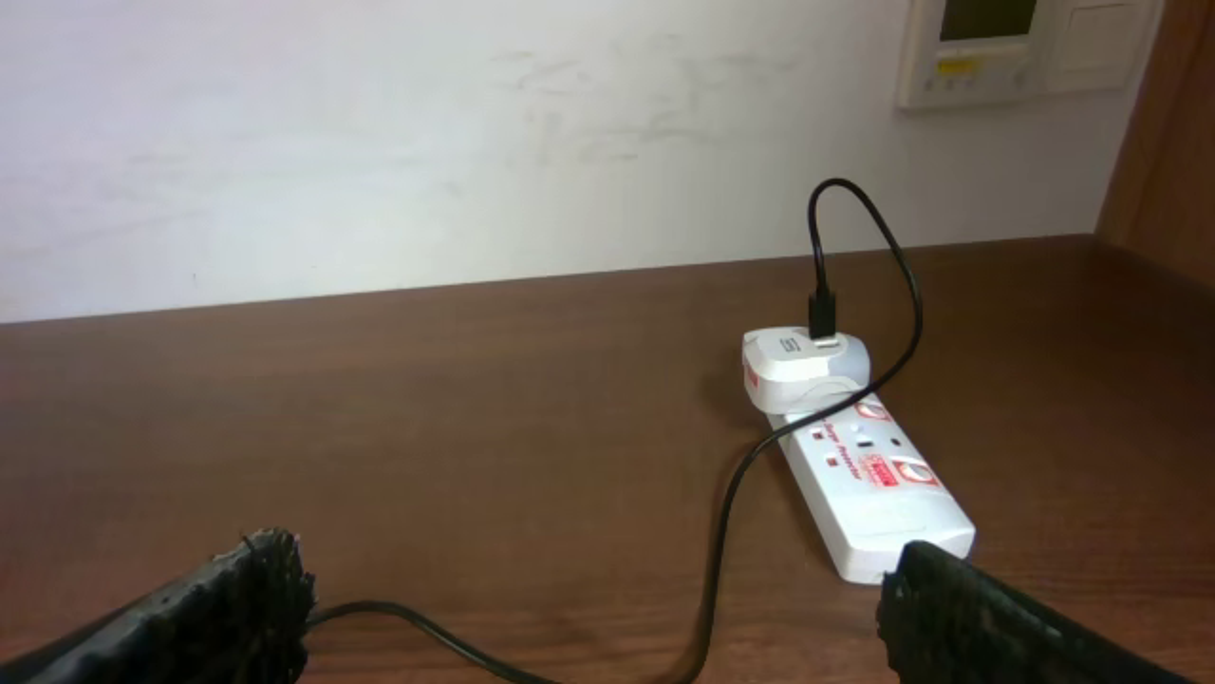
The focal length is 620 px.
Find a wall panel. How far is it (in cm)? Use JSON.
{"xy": [997, 46], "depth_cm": 53.6}
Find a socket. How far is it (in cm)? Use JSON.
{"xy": [874, 483], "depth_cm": 30.7}
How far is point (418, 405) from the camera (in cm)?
44.0
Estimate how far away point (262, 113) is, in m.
0.53
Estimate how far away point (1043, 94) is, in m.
0.56
